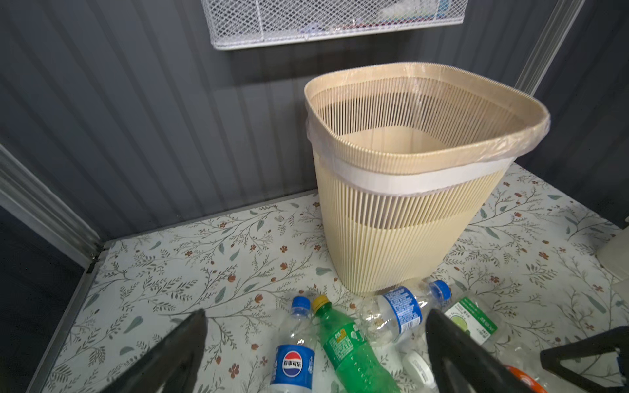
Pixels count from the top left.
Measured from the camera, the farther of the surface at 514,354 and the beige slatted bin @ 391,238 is the surface at 514,354.
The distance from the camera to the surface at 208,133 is 0.471 m.
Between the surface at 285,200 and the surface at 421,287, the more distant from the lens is the surface at 285,200.
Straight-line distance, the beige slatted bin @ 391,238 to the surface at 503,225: 0.400 m.
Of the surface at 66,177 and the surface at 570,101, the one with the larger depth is the surface at 570,101.
